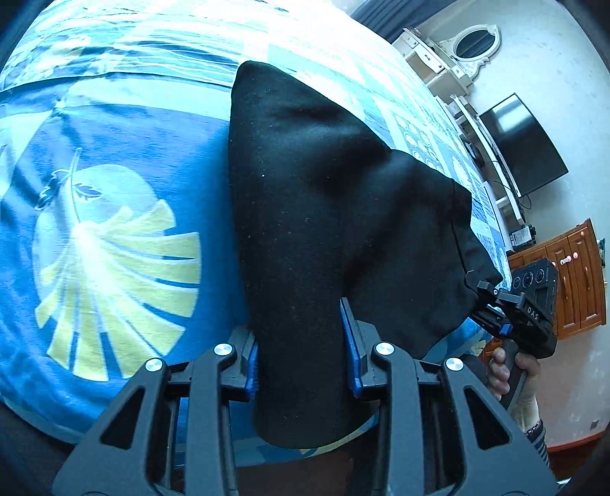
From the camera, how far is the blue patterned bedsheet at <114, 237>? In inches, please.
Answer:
4.0 in.
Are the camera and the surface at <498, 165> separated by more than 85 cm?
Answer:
yes
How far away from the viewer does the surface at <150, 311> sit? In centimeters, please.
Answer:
It's roughly 10.1 cm from the lens.
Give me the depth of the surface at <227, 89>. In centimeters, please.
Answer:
It's 18.5 cm away.
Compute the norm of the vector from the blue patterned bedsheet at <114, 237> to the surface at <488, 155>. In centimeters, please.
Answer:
216.3 cm
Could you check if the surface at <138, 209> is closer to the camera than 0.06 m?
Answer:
no
